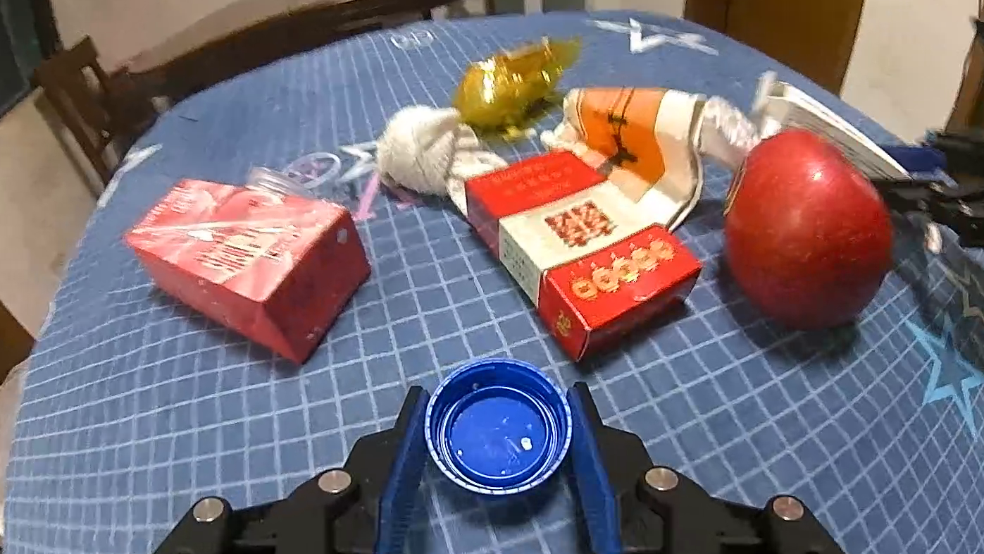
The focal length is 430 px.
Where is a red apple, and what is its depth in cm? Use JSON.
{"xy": [808, 227], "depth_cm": 10.7}
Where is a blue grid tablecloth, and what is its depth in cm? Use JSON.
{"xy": [743, 437], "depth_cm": 12.4}
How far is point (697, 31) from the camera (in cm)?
44.8
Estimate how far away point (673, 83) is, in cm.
31.1
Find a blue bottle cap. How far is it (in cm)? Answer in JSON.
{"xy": [500, 437], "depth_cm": 11.3}
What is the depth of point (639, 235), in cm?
14.7
